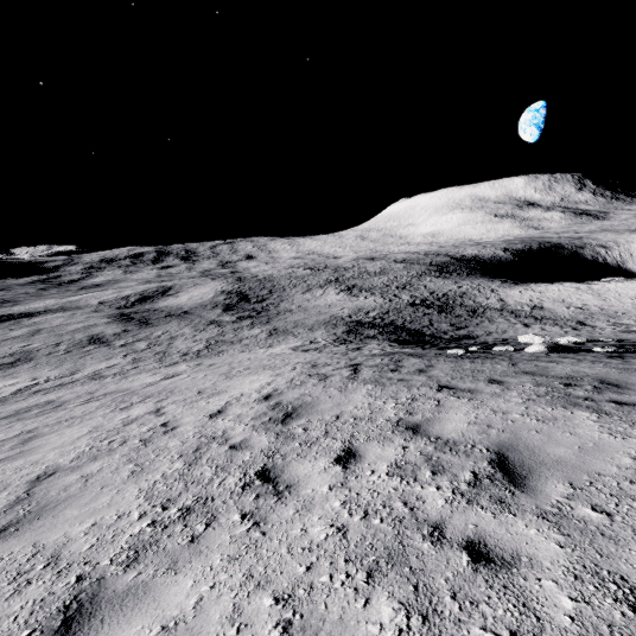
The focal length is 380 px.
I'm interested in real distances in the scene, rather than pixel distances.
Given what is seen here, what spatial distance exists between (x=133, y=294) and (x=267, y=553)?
82.0 m

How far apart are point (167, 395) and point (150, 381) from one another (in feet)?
21.2

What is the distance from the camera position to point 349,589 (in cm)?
281

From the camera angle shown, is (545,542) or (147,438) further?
(147,438)

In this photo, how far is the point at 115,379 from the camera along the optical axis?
21.7 meters

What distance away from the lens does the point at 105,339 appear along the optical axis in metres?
39.8

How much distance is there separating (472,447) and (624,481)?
1495mm

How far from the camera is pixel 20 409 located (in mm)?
16043

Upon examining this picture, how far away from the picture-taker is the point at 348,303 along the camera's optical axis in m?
53.6

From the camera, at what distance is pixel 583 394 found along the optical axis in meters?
6.03

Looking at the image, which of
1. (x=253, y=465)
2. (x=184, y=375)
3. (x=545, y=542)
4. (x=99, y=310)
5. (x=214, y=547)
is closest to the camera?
(x=545, y=542)

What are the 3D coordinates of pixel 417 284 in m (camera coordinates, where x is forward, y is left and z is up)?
(64.39, -17.25, 5.85)

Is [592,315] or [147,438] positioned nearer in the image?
[147,438]

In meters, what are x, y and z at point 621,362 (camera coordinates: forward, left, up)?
(8.53, -7.11, -1.05)

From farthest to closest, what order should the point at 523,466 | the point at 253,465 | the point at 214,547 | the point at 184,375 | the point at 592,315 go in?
the point at 592,315 → the point at 184,375 → the point at 253,465 → the point at 523,466 → the point at 214,547

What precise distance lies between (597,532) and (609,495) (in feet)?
1.95

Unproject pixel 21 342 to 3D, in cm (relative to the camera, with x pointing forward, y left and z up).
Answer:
(4185, 3074, -245)

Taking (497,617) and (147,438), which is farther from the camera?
(147,438)

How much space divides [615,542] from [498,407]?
10.5 feet

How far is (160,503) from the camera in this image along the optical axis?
474cm

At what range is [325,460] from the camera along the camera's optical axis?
5049 mm

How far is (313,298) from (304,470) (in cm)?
5631

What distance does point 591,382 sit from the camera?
22.2 ft
